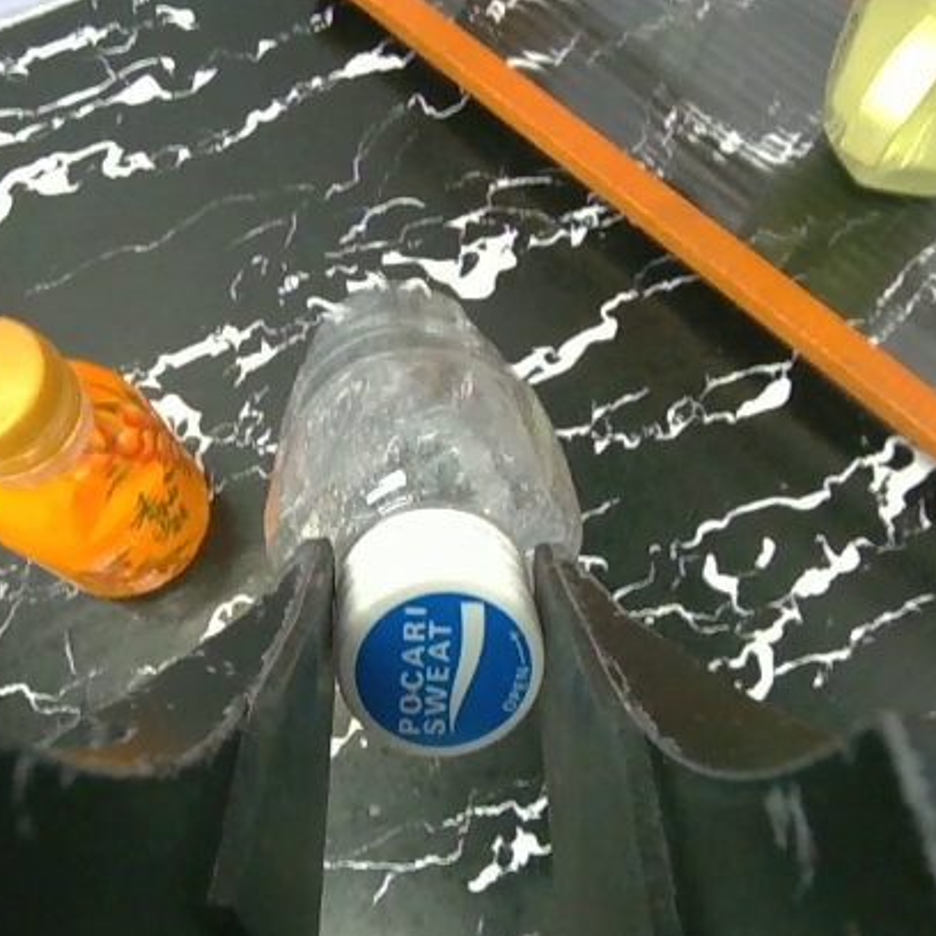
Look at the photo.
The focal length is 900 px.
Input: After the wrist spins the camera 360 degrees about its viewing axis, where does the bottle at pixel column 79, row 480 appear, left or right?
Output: Left.
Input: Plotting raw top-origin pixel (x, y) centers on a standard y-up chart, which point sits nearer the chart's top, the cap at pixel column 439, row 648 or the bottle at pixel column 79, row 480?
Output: The cap.
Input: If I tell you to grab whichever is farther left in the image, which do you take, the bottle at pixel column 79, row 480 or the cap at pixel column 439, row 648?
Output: The bottle.
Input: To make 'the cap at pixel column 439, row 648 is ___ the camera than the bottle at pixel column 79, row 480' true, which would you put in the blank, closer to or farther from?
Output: Closer to.
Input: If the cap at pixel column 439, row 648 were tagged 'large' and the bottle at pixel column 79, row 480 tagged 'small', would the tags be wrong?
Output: Yes.
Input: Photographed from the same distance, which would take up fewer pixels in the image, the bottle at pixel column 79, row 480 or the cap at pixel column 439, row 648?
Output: The cap.
